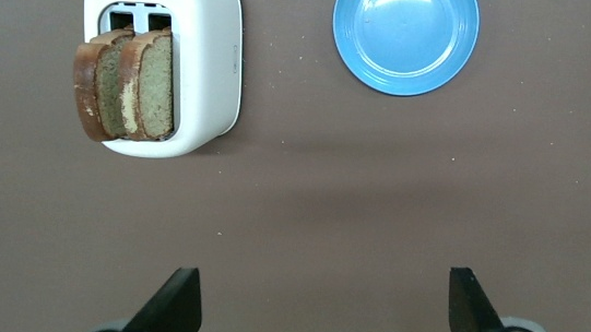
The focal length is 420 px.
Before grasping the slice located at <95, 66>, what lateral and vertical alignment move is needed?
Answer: Move 22.9 centimeters left and 9.0 centimeters up to align with the slice located at <95, 66>.
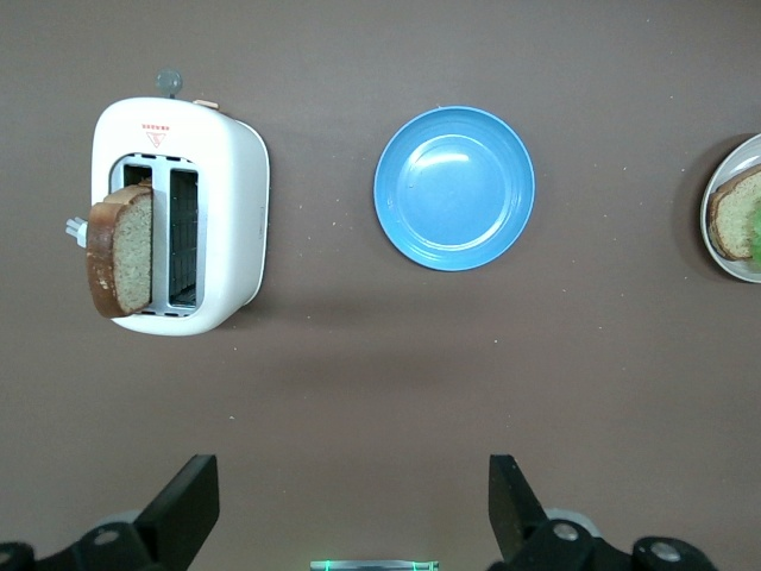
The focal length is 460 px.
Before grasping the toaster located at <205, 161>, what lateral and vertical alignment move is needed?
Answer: Move 15.3 centimeters left and 15.7 centimeters up to align with the toaster located at <205, 161>.
